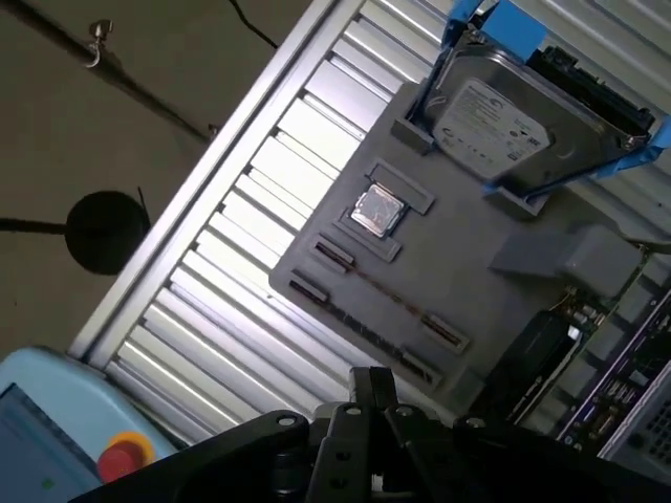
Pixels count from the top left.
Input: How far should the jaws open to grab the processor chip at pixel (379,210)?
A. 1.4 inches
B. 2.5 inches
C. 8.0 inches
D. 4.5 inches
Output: A.
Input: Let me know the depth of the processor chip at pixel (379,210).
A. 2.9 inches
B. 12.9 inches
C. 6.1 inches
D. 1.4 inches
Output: B.
